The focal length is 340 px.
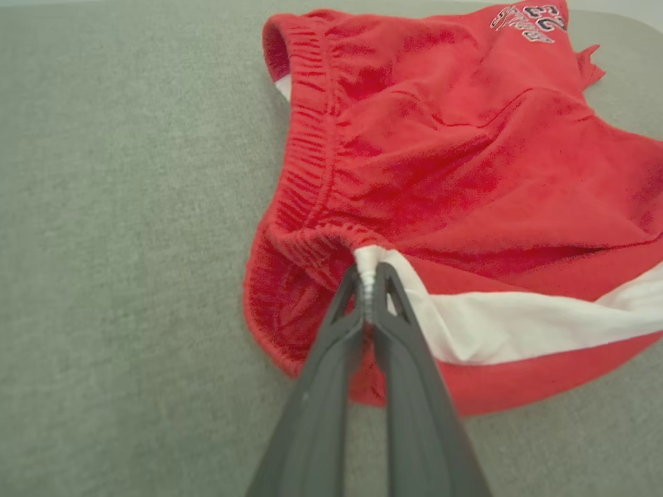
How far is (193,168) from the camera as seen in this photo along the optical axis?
150 mm

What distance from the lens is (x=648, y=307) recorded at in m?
0.121

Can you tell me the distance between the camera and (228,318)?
0.121 metres

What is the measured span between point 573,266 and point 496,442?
0.082 m

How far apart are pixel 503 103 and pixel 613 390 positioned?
0.476 ft

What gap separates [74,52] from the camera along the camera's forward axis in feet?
0.626

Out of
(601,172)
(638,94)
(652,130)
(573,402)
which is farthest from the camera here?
(638,94)

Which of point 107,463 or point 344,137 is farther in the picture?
point 344,137

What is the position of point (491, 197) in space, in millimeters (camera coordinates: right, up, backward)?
(74, 24, -150)

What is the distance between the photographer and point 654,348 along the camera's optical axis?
13.8 cm

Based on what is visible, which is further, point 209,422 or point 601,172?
point 601,172

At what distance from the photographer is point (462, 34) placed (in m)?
0.201

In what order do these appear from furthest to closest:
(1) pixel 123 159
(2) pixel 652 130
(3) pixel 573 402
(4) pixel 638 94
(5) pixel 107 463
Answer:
(4) pixel 638 94 → (2) pixel 652 130 → (1) pixel 123 159 → (3) pixel 573 402 → (5) pixel 107 463

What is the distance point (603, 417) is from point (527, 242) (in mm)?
76

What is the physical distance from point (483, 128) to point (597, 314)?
100 millimetres

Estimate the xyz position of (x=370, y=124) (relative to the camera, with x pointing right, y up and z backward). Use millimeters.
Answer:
(16, 51, -135)

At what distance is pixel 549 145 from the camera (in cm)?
16.7

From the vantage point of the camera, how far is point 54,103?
166mm

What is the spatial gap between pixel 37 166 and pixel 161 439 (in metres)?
0.122

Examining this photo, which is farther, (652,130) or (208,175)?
(652,130)

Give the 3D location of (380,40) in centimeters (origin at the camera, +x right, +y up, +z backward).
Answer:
(2.4, 10.2, -15.9)

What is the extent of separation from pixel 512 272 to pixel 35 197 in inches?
7.63

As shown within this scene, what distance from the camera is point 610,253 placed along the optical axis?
14.2 centimetres
